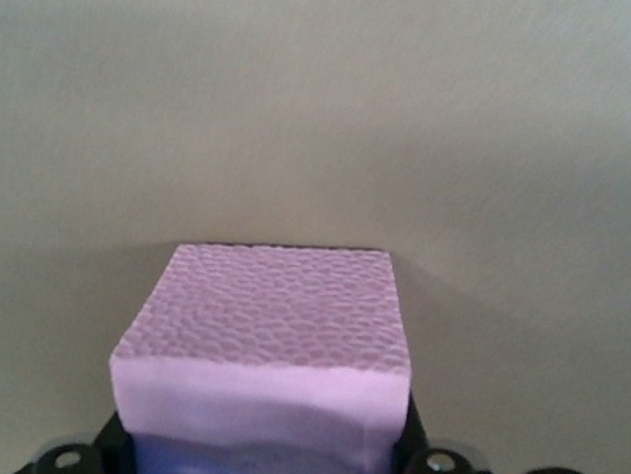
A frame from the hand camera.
Is the block near (x=267, y=314) farther from the camera than the point at (x=503, y=465), or is it the other way around?
The point at (x=503, y=465)
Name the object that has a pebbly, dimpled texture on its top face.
A pink foam-like block
Estimate how far from the lens the point at (x=310, y=13) is. Round it.
0.15 m
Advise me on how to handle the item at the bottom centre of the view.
Grip it gently by its sides, since it looks like soft foam that could be dented or squashed.
From where this photo was taken, how far away is the point at (x=490, y=352)? Round it.
0.18 m
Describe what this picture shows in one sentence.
A pink foam-like block with a bumpy top and a bluish-purple lower part sits between black gripper parts in front of a plain beige-grey surface.
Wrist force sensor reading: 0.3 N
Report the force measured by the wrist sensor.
The wrist force sensor reads 0.3 N.
